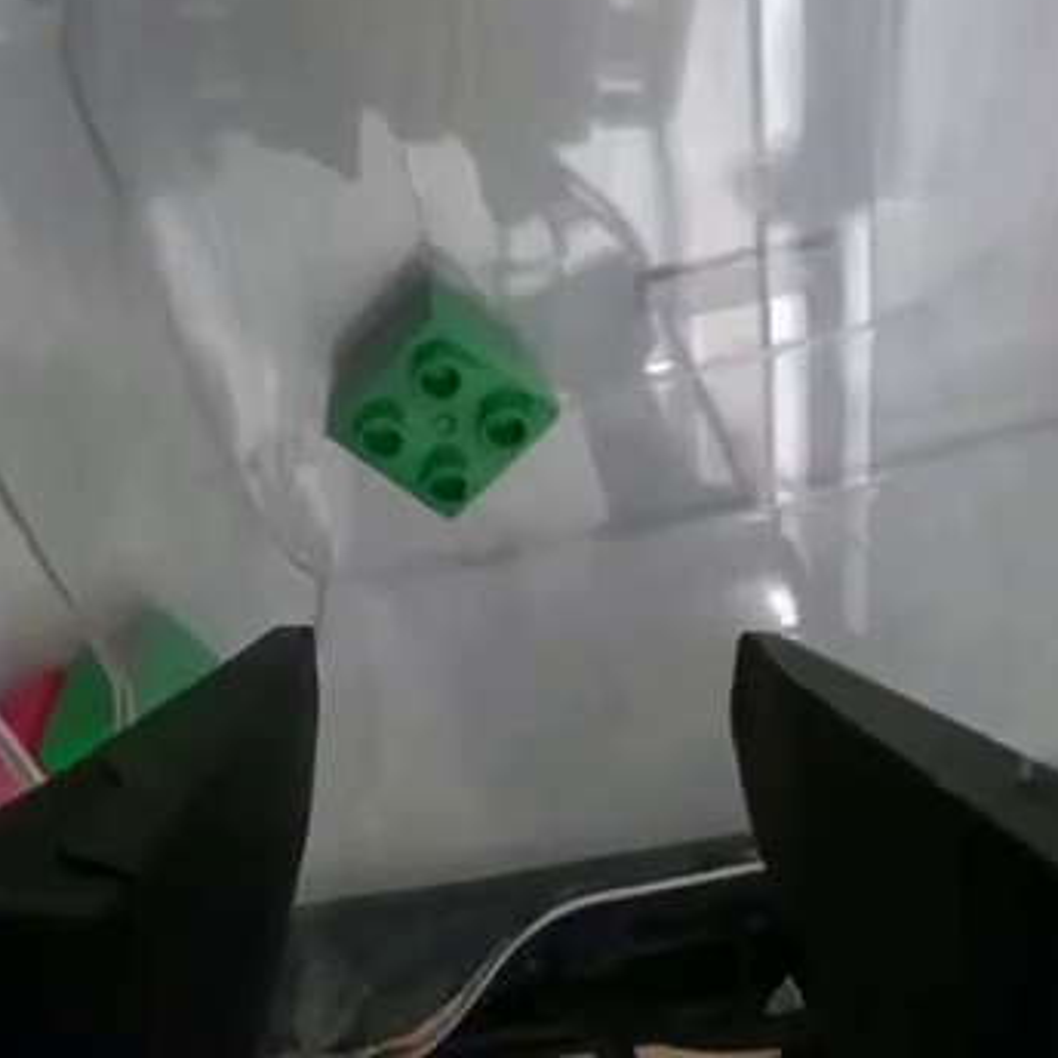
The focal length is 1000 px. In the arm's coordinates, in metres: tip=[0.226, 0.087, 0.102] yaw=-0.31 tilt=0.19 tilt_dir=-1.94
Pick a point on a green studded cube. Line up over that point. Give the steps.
Green studded cube: at (444, 413)
Spot straight below the gripper: (498, 342)
Offset right in the picture ≈ -0.011 m
Offset up in the picture ≈ -0.013 m
Picture right, in the arm's axes = (cos(yaw), sin(yaw)) = (cos(-0.31), sin(-0.31)) = (0.952, -0.305)
Picture up, in the arm's axes = (-sin(yaw), cos(yaw)) = (0.305, 0.952)
Move = offset right × picture right + offset up × picture up = -0.011 × (0.952, -0.305) + (-0.013) × (0.305, 0.952) = (-0.014, -0.009) m
Target = tip + move = (0.226, 0.087) + (-0.014, -0.009) = (0.212, 0.078) m
Length of the move = √((-0.014)² + (-0.009)²) = 0.017 m
Already lined up (within 0.02 m)? 0.017 < 0.02, so yes
